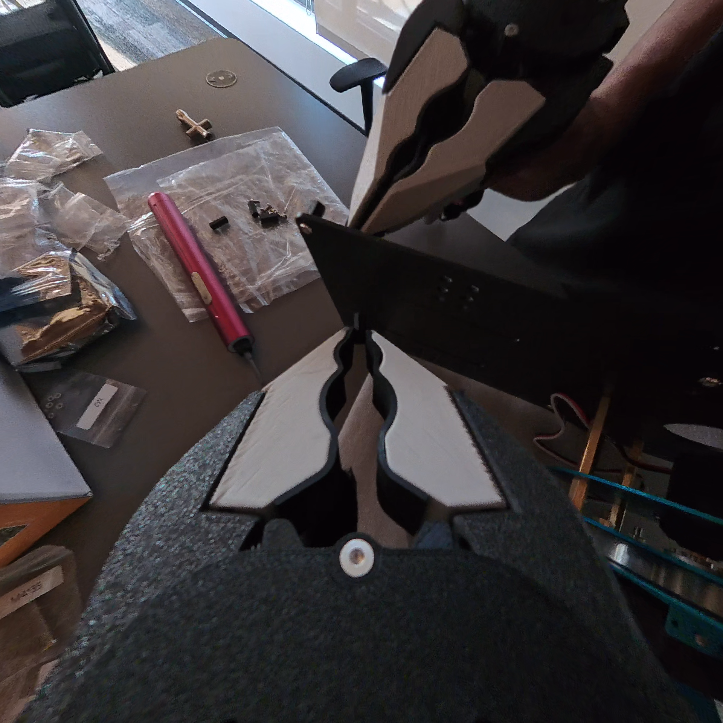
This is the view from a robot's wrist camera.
1. How far does the camera sit from the point at column 14, row 108, in cm? Round it.
about 31 cm
2. Do you think the point at column 313, row 628 or the point at column 266, row 124 is closer to the camera?
the point at column 313, row 628
3. Say the depth of the point at column 606, row 21. In cm, please. Round it.
about 13 cm
4. Give me the range from the camera to the point at column 611, row 244. In cm, please. Round it.
about 22 cm
5. What distance separates the point at column 351, row 347 from the camera, in cm? Round it.
about 13 cm
